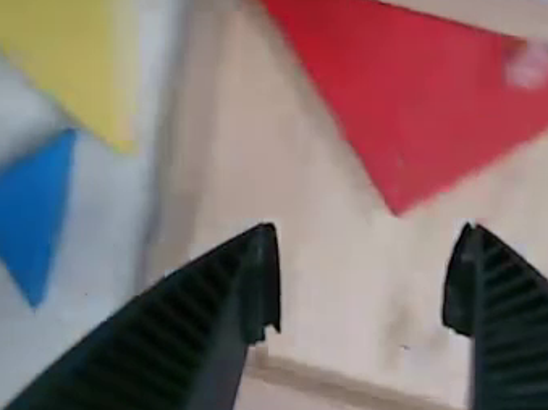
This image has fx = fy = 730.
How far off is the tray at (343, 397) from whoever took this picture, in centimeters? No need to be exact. Roughly 20 cm.
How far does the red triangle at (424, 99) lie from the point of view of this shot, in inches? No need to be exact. Roughly 7 in.
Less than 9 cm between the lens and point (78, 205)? No.
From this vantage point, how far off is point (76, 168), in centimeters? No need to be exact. Roughly 18 cm.
